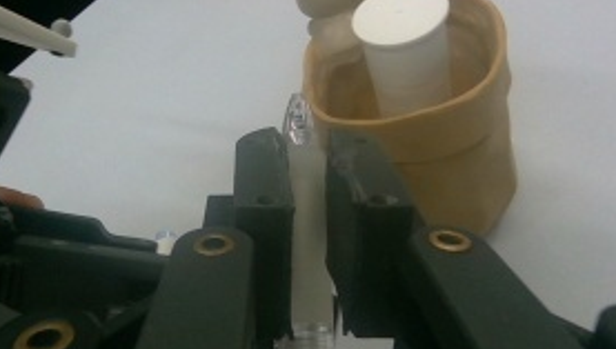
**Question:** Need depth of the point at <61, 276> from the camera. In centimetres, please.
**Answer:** Roughly 11.0 cm.

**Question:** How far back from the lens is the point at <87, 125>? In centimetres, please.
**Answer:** Somewhere near 33.8 cm.

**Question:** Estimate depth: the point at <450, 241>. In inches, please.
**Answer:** Somewhere near 3.1 in.

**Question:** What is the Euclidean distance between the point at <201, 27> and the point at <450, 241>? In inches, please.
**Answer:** Roughly 14.0 in.

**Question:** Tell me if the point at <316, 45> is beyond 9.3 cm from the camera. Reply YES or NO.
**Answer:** YES.

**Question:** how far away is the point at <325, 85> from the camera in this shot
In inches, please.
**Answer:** Around 7.0 in.

